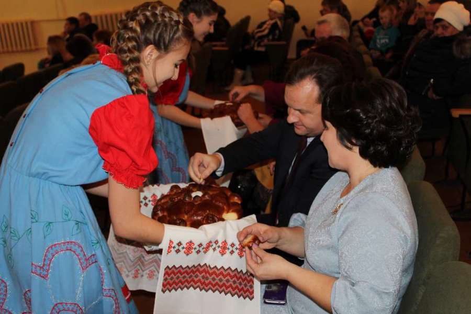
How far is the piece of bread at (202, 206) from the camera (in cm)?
190.7
